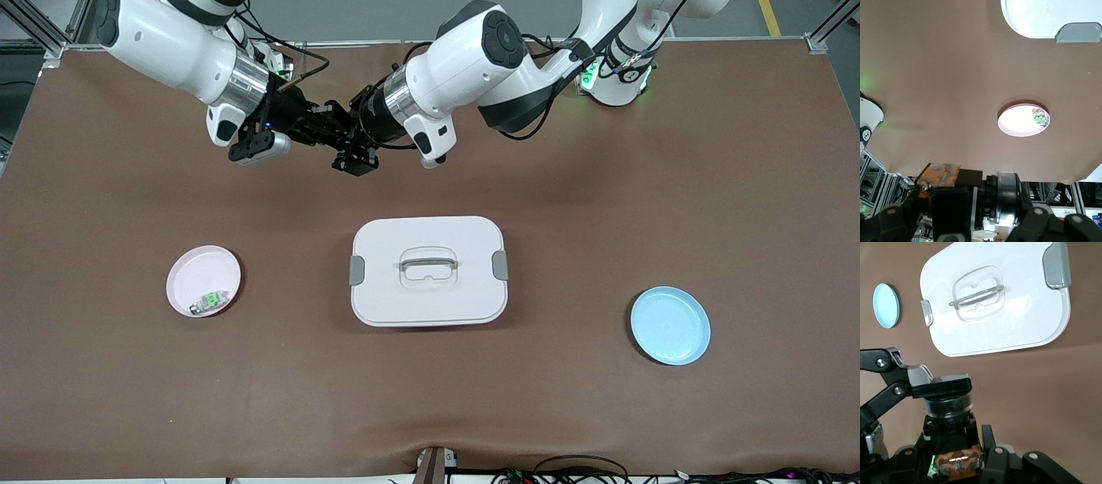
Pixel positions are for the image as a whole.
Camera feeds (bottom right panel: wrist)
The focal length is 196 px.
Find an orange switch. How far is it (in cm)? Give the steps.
Position in the image: (957, 462)
Edges: (936, 470), (982, 458)
Size in the image = √((982 - 936)² + (470 - 458)²) = 48 px
True size ≈ 3.2 cm
Depth = focal length × true size / size in the image = 196 × 3.2 / 48 = 13.1 cm
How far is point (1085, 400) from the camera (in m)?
0.47
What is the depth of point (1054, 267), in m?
0.30
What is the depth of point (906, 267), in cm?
73.1
